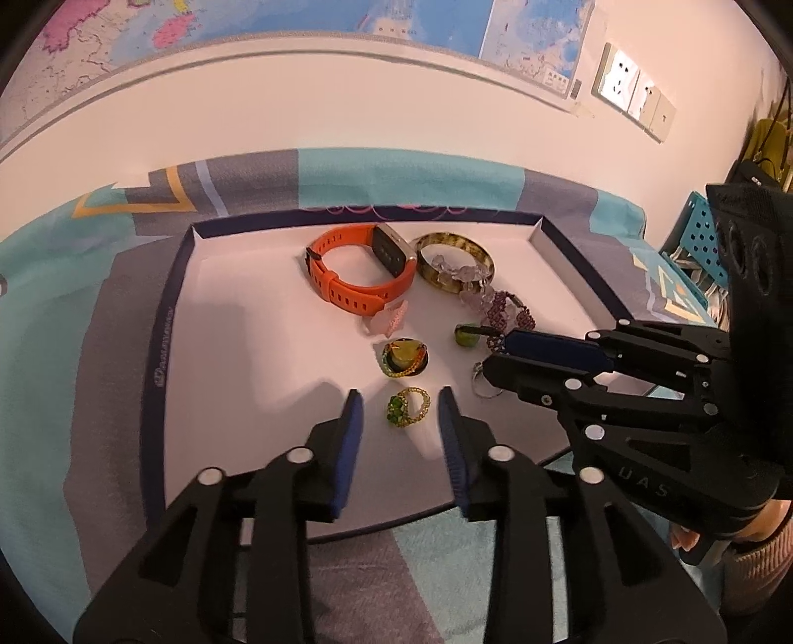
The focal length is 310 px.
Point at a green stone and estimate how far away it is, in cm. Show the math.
Position in the image: (408, 407)
Endpoints: (401, 390), (414, 423)
Size in the image = sqrt((414 - 401)^2 + (423 - 390)^2) = 35 px
Real size: about 1.7 cm
Depth = focal length * real size / size in the image = 310 * 1.7 / 35 = 15.1 cm
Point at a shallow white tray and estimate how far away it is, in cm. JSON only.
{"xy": [169, 347], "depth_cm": 11.6}
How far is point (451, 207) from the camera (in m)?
0.22
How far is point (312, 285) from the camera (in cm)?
18.3
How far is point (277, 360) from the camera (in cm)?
14.5
